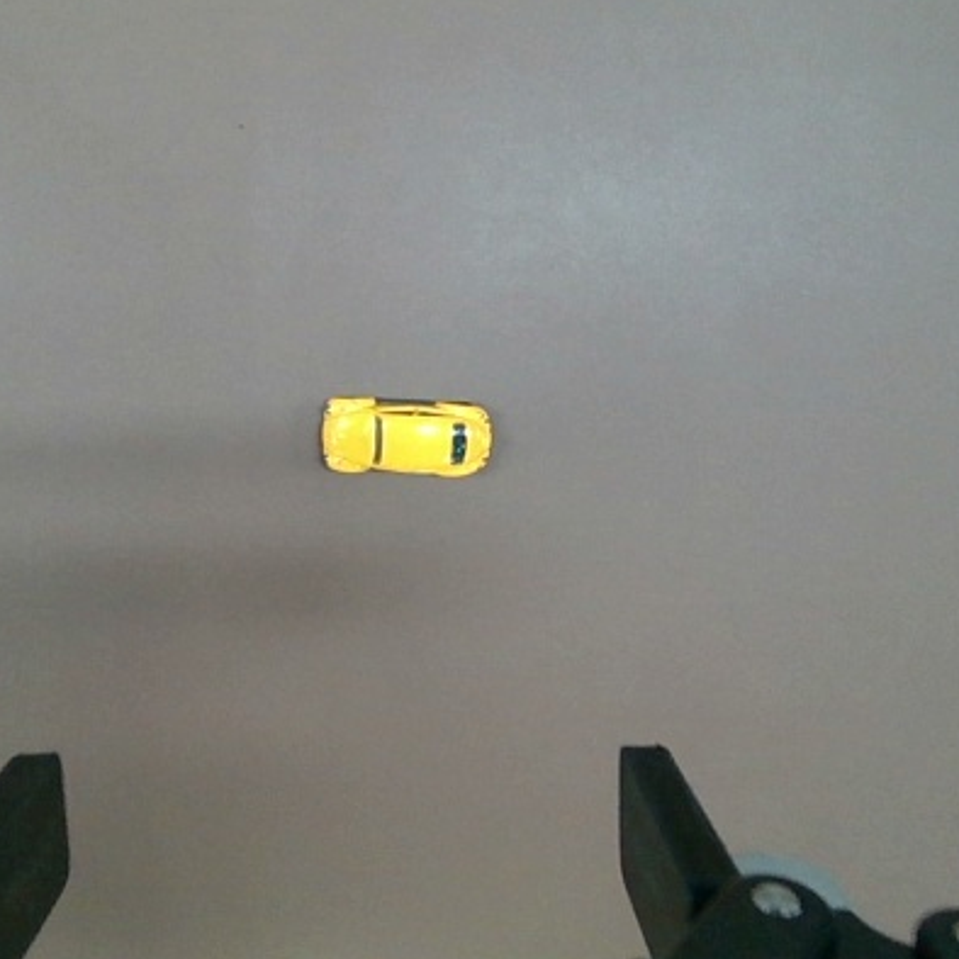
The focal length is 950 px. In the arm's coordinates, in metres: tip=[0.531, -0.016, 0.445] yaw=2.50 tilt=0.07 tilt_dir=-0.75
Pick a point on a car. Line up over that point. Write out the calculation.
Car: pixel (407, 436)
Where the gripper would land: (429, 445)
Error right in the picture: about -0.013 m
Error up in the picture: about 0.005 m
Picture right, in the arm's axes = (cos(yaw), sin(yaw)) = (cos(2.50), sin(2.50)) = (-0.801, 0.598)
Picture up, in the arm's axes = (-sin(yaw), cos(yaw)) = (-0.598, -0.801)
Move = error right * picture right + error up * picture up = -0.013 * (-0.801, 0.598) + 0.005 * (-0.598, -0.801) = (0.007, -0.012) m
Goal = tip + move = (0.531, -0.016) + (0.007, -0.012) = (0.538, -0.028) m
Distance to move = sqrt(0.007^2 + (-0.012)^2) = 0.014 m
Lined up before the move (within 0.02 m)? 0.014 < 0.02, so yes
